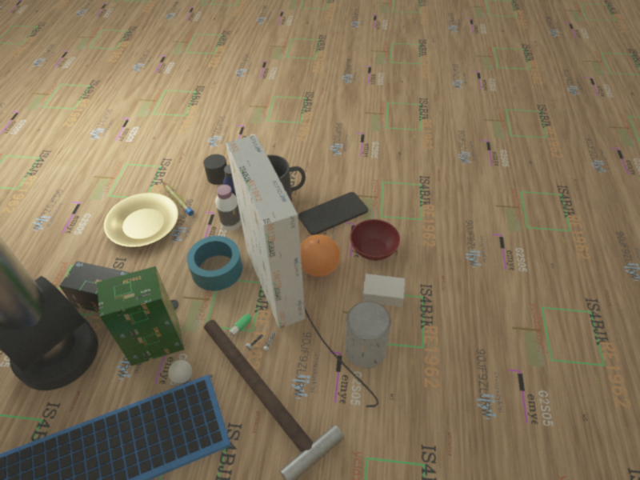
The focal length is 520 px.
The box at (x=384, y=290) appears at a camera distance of 99.1 cm.
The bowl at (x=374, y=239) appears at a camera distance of 110.6 cm.
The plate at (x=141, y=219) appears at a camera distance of 115.5 cm.
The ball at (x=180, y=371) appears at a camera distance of 88.1 cm.
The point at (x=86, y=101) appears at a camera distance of 145.6 cm.
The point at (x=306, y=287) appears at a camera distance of 103.4 cm.
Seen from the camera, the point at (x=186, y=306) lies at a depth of 101.1 cm.
